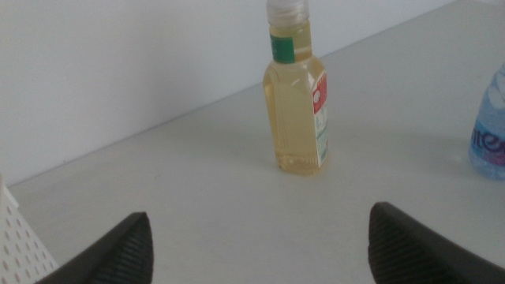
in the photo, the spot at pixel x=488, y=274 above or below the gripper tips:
Below.
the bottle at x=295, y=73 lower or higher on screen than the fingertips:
Higher.
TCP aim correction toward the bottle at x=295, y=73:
Right by 3.9 centimetres, up by 0.3 centimetres.
